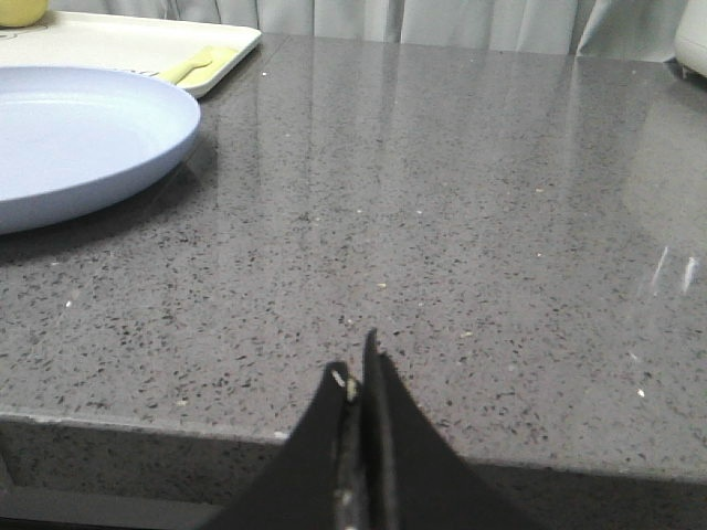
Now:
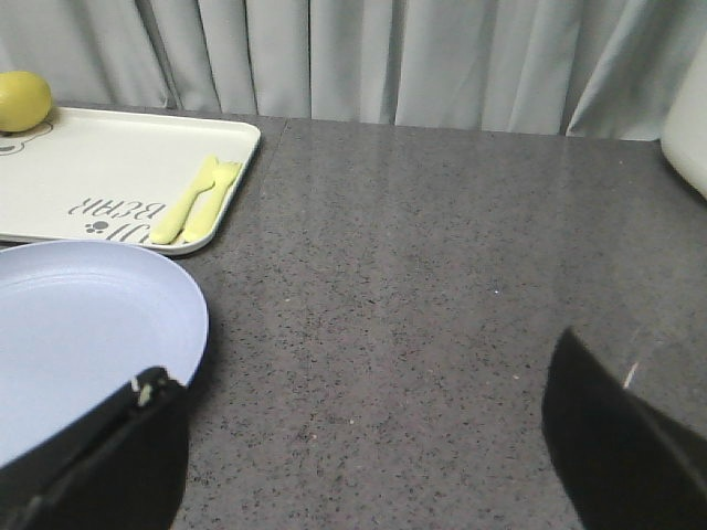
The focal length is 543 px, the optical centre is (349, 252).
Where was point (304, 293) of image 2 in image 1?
[306, 132]
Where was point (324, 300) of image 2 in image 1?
[327, 138]
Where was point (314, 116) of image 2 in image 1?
[316, 34]
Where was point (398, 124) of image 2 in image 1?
[403, 42]
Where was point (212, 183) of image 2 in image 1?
[209, 62]
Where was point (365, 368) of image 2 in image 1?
[373, 180]
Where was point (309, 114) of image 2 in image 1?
[312, 31]
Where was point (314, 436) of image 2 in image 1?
[317, 219]
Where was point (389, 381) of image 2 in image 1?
[400, 189]
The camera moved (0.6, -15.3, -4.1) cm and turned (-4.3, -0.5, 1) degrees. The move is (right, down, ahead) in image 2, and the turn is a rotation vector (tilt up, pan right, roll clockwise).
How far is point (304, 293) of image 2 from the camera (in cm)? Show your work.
Same point in image 1: (306, 132)
Lens distortion: small
Corrected for the turn = (306, 132) rotated by (4.3, 0.5, -1) degrees = (307, 89)
Parallax in y = 89 - 293 = -204 px
Pixels from centre = 89 - 252 = -163 px
Depth = (focal length · move down - pixels from centre · move ahead) / parallax = (543 · (-15.3) - (-163) · (-4.1)) / (-204) = (-8307.9 - 668.3) / (-204) = -8976.2 / (-204) = 44.0 cm
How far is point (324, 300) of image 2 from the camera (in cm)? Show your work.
Same point in image 1: (327, 138)
Lens distortion: small
Corrected for the turn = (327, 138) rotated by (4.3, 0.5, -1) degrees = (329, 95)
Parallax in y = 95 - 300 = -205 px
Pixels from centre = 95 - 252 = -157 px
Depth = (focal length · move down - pixels from centre · move ahead) / parallax = (543 · (-15.3) - (-157) · (-4.1)) / (-205) = (-8307.9 - 643.7) / (-205) = -8951.6 / (-205) = 43.7 cm
